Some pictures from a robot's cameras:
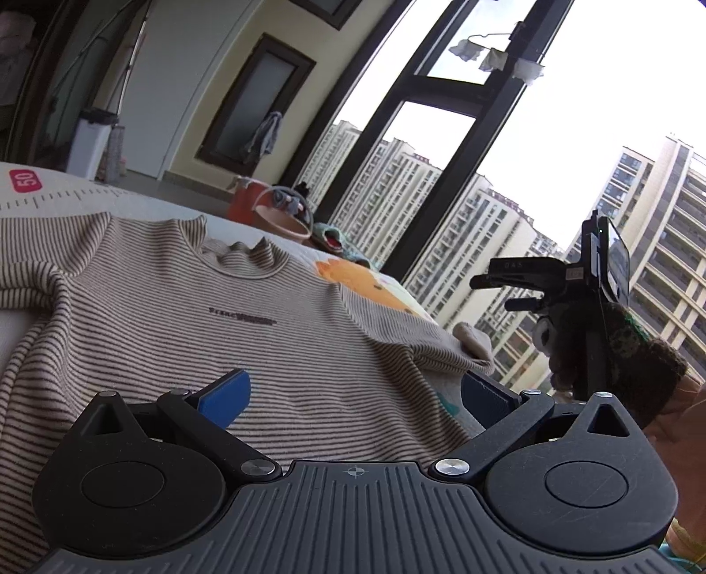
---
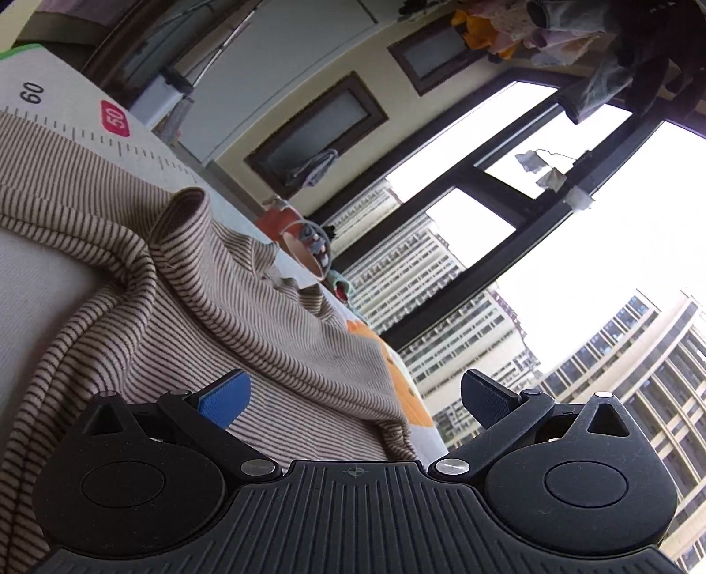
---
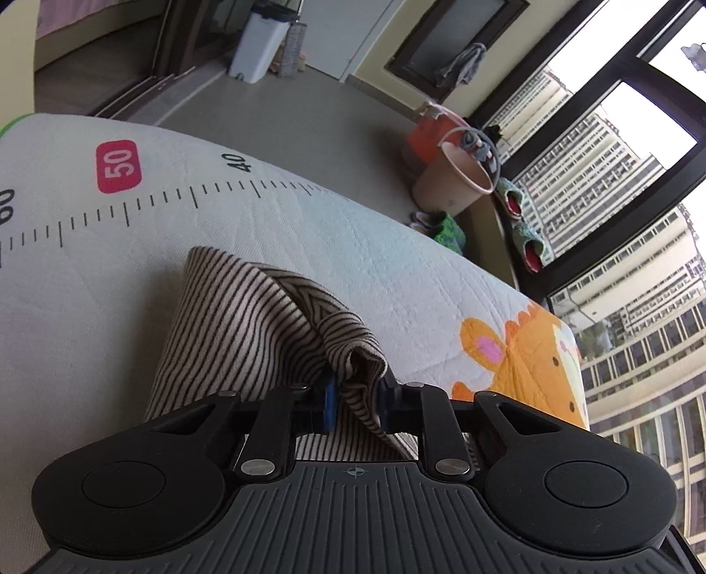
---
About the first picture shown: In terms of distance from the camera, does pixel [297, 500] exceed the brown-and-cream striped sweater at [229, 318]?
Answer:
No.
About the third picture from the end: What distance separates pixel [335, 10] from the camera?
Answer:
66.4 in.
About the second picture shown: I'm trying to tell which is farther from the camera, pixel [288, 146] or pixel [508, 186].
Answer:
Pixel [288, 146].
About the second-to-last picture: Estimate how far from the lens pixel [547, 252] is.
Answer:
46.0 in.
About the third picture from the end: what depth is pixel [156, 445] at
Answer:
2.4 in.
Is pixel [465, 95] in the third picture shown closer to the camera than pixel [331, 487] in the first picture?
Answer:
No.
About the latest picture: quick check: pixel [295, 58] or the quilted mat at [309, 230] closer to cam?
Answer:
The quilted mat at [309, 230].
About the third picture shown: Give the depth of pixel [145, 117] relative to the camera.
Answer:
33.9 in.
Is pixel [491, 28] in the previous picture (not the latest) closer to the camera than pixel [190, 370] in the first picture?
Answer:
No.
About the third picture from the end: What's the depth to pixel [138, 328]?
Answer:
6.6 in.
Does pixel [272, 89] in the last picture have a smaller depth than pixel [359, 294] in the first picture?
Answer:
No.
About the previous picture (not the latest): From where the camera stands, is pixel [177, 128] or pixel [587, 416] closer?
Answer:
Pixel [587, 416].
